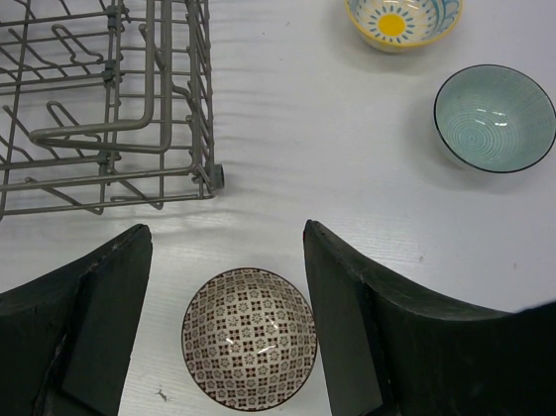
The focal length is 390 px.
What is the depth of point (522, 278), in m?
0.383
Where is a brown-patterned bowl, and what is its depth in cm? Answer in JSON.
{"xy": [249, 332], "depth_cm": 37.9}
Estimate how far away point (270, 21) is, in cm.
48.2
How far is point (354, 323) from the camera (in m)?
0.084
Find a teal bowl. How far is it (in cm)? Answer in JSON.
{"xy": [495, 116], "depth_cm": 40.4}
